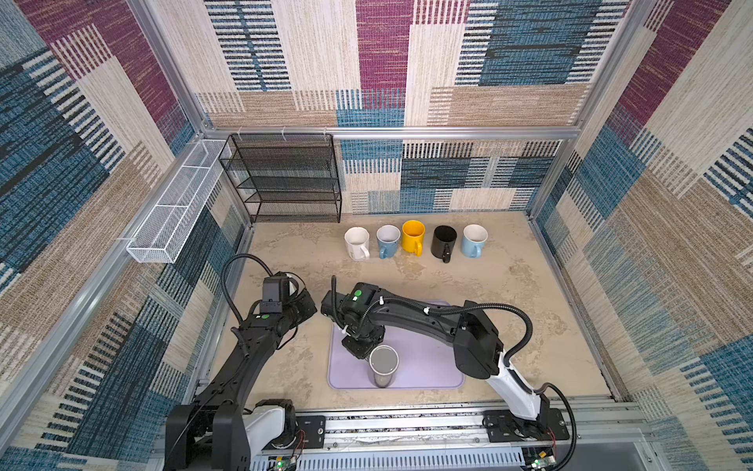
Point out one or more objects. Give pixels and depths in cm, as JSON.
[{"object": "black mug", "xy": [443, 239], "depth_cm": 102.4}, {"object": "yellow mug", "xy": [413, 232], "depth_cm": 104.7}, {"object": "teal dotted floral mug", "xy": [388, 235], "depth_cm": 107.0}, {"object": "aluminium base rail", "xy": [435, 437], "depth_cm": 74.3}]
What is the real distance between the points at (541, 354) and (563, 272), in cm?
36.4
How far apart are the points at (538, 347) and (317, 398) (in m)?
0.66
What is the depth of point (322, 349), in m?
0.88
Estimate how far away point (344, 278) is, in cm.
105.4
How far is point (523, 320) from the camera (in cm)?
48.4
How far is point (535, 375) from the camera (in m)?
0.84
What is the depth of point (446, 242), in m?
1.02
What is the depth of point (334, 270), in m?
1.07
